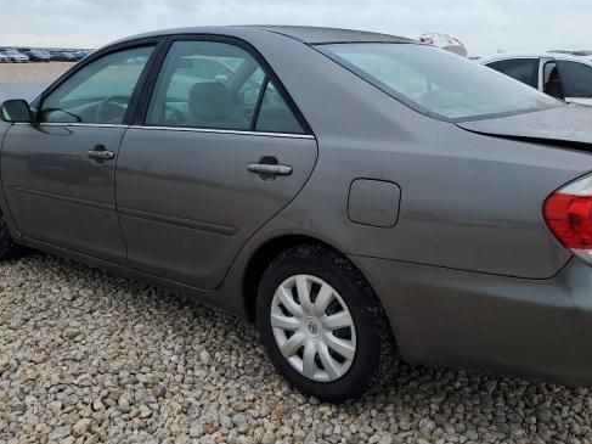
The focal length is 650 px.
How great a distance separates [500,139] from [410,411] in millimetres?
1185

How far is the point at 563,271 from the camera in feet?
6.49

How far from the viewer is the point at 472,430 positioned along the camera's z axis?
252 cm

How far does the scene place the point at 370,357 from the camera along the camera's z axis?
245cm

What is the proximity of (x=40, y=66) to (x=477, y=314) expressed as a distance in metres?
50.4

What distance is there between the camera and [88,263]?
12.0 ft

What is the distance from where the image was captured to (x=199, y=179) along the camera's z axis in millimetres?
2844

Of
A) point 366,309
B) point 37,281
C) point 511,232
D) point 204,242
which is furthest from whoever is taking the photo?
point 37,281

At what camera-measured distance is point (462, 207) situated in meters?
2.11

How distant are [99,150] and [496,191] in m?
2.11

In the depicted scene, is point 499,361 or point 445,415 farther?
point 445,415

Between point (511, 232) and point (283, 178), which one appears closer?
point (511, 232)

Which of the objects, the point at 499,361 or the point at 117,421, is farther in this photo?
the point at 117,421

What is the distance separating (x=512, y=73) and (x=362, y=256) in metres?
6.38

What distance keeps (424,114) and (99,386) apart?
1.83 metres

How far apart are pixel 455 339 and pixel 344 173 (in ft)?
2.34

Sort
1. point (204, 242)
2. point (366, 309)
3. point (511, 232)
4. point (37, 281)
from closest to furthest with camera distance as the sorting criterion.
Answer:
point (511, 232) → point (366, 309) → point (204, 242) → point (37, 281)

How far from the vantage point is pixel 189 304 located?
3.74 m

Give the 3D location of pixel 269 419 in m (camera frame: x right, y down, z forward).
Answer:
(-0.11, 0.79, 2.63)

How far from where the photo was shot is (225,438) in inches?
99.2

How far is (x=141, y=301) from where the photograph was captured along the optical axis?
12.5ft

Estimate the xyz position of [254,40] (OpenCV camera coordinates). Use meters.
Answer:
(-0.18, -0.81, 2.89)

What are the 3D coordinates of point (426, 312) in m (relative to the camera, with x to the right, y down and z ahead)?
(0.46, 0.32, 2.27)
